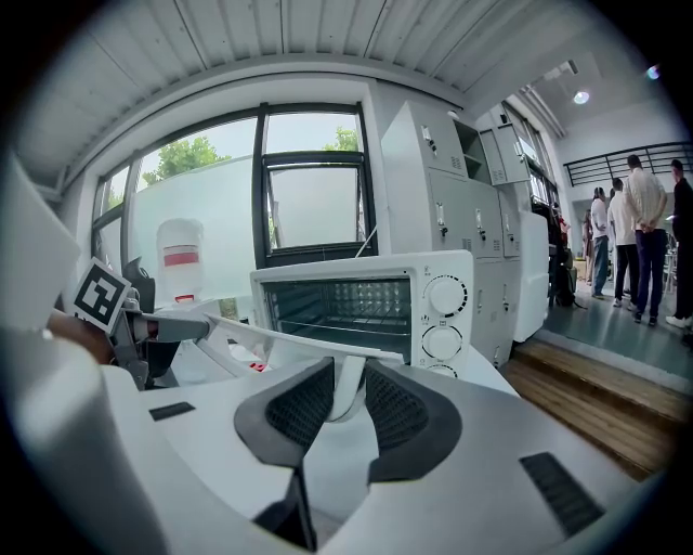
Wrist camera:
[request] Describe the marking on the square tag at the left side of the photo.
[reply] A black and white blocky marker pattern
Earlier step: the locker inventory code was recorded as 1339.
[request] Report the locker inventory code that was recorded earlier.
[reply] The locker inventory code recorded earlier was 1339.
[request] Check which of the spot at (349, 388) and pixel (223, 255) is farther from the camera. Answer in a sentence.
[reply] Pixel (223, 255) is deeper.
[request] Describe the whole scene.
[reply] A gripper with dark textured jaws is in front of a white toaster oven, with large windows and a water bottle behind it. Grey lockers stand to the right of the oven. Further right, several people are standing in an open room beyond a wooden step.
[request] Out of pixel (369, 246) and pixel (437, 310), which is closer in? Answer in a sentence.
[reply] That's pixel (437, 310).
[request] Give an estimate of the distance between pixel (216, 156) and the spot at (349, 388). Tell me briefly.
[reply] Looks like 1970 millimetres.
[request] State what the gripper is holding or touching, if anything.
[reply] The gripper's dark jaws are around a pale, strip-like piece at the front of the white toaster oven.
